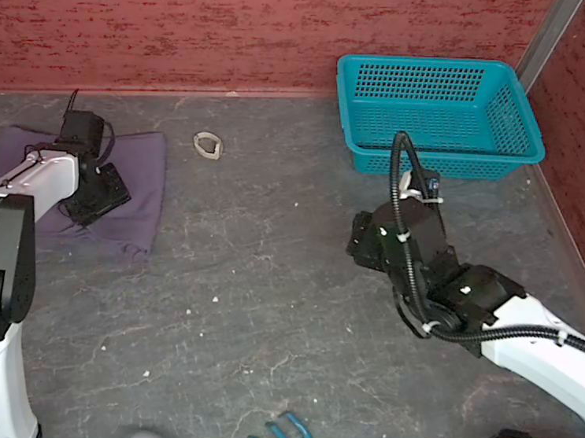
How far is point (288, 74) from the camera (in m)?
1.238
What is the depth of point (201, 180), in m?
1.102
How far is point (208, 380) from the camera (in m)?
0.858
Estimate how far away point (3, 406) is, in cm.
60.6
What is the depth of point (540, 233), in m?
1.032
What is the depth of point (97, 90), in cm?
125.2
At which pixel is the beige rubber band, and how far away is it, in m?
(215, 155), 1.117 m
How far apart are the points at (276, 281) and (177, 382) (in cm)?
23.3
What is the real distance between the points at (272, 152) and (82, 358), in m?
0.518
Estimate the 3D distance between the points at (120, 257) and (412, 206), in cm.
53.6
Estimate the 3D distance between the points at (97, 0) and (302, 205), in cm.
54.5
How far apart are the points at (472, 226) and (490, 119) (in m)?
0.256
